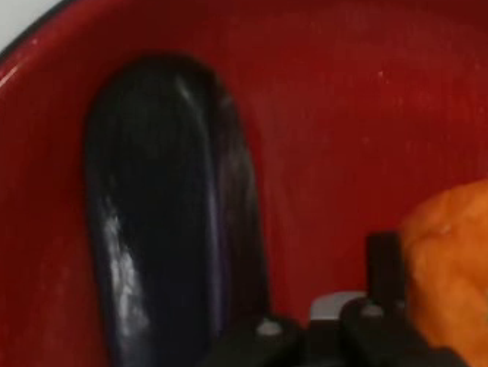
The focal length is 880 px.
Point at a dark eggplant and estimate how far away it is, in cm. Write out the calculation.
Pixel: (173, 215)
Edges: (92, 256), (260, 232)
Apparent span = √((260 - 92)² + (256 - 232)²) = 170 px
True span ≈ 4.2 cm
Depth = focal length × true span / apparent span = 880 × 4.2 / 170 = 21.7 cm
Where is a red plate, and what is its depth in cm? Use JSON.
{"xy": [405, 53], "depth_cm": 25.0}
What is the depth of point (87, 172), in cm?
22.0
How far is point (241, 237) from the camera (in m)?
0.221
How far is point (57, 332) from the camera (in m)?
0.250
